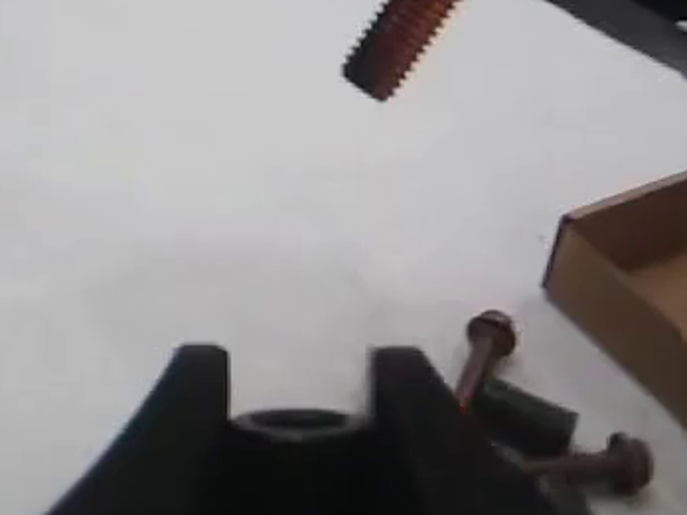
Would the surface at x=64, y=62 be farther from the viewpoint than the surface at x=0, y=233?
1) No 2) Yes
2) Yes
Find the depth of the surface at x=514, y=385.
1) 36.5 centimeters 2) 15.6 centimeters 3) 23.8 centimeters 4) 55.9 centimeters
1) 36.5 centimeters
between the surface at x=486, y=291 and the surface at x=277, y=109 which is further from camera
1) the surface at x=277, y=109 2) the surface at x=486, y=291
1) the surface at x=277, y=109
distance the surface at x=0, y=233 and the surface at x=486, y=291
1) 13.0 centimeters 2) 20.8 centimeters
2) 20.8 centimeters
